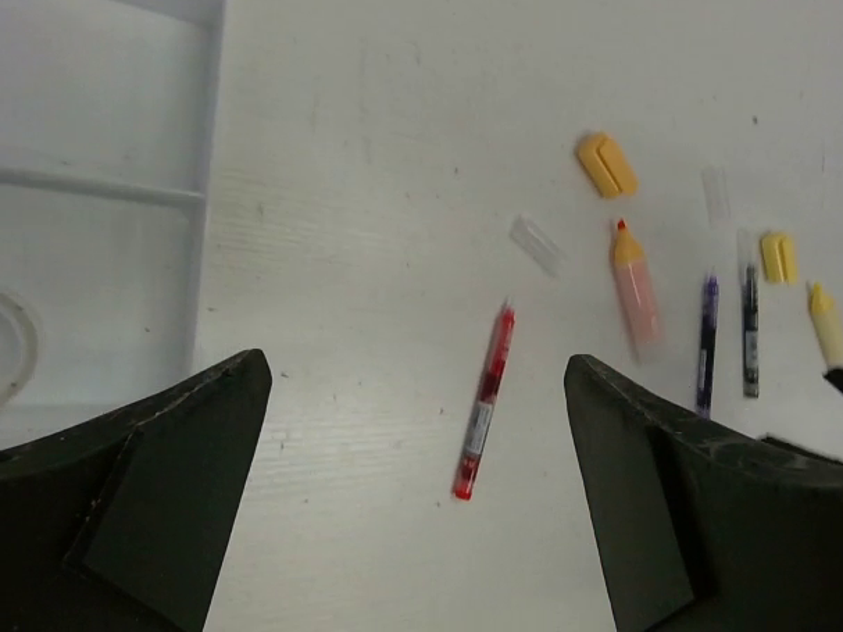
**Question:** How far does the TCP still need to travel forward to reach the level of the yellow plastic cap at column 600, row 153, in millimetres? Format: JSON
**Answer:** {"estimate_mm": 209}

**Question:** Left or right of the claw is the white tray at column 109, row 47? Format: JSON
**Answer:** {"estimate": "left"}

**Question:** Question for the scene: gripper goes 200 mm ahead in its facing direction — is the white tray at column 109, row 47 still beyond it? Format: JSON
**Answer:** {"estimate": false}

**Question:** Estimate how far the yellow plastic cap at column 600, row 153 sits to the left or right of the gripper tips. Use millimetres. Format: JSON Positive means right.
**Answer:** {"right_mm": 109}

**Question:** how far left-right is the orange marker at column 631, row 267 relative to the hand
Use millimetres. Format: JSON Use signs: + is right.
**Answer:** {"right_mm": 137}

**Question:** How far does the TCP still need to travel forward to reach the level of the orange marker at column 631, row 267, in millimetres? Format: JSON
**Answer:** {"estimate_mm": 171}

